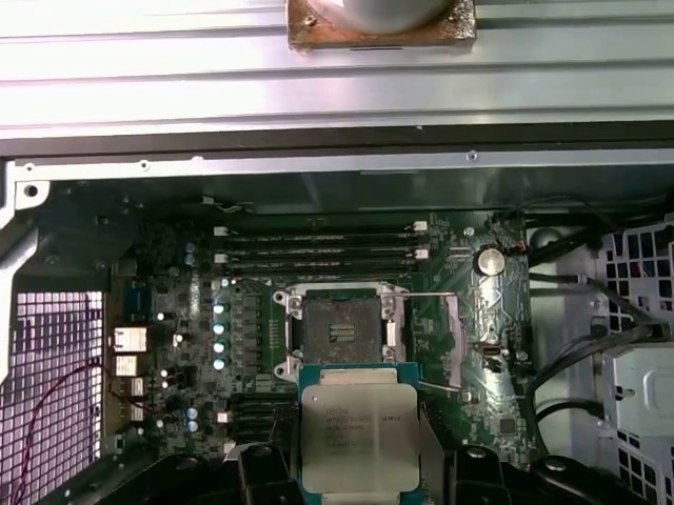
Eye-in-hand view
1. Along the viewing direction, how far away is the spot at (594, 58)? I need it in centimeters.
Approx. 34.3 centimeters.
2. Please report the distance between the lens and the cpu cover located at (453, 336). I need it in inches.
Approx. 12.4 inches.
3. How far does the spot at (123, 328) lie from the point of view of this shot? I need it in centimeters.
Approx. 29.1 centimeters.
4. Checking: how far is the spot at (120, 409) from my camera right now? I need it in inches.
Approx. 11.7 inches.
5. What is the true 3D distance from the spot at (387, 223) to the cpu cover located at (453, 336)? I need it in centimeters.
Approx. 9.9 centimeters.
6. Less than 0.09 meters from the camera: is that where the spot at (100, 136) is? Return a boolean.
False
